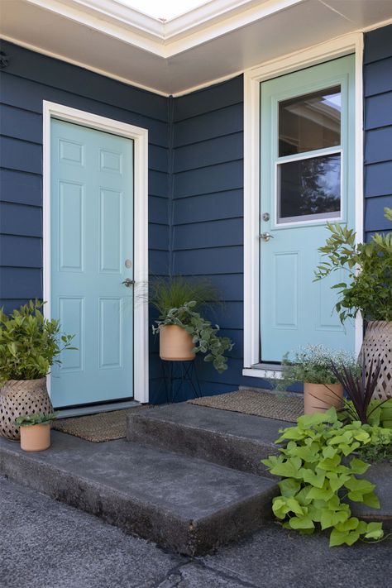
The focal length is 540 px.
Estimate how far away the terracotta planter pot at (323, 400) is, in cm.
248.6
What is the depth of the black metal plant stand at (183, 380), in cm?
397.9
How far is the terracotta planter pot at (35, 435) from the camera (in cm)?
257.8
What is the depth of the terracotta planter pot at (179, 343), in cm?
346.1
